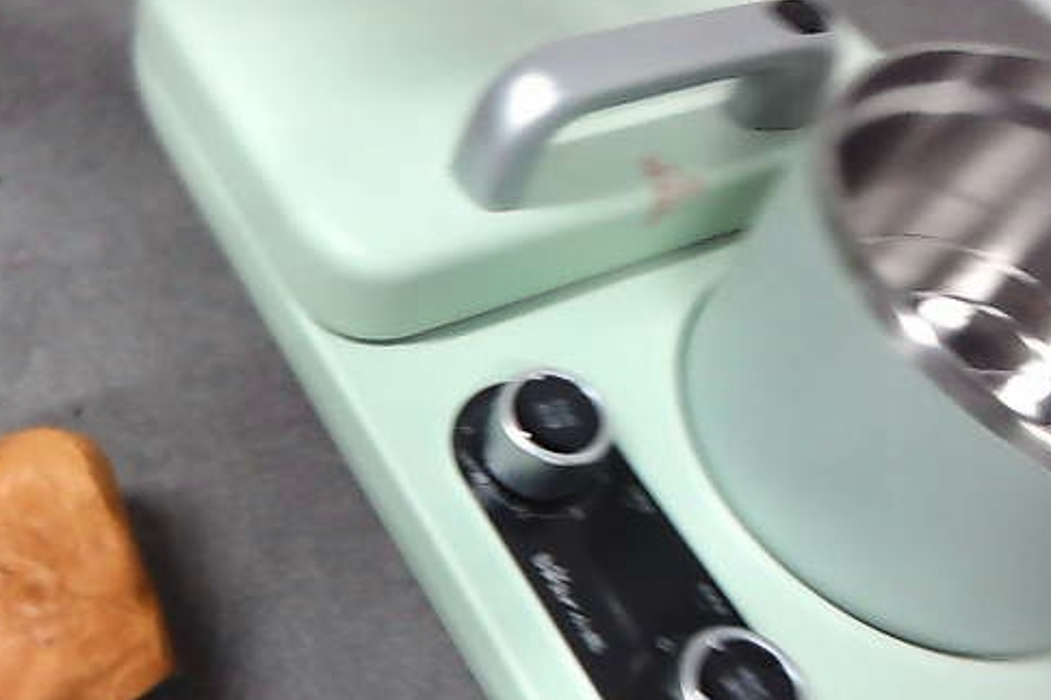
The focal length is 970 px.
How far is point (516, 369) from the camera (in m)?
0.301
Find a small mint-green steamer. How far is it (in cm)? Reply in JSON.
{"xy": [430, 248], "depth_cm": 27.7}
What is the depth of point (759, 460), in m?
0.274
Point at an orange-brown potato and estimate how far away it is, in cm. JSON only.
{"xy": [59, 616], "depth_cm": 24.7}
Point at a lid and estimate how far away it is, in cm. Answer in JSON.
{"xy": [328, 79], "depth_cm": 30.4}
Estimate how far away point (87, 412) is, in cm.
33.0
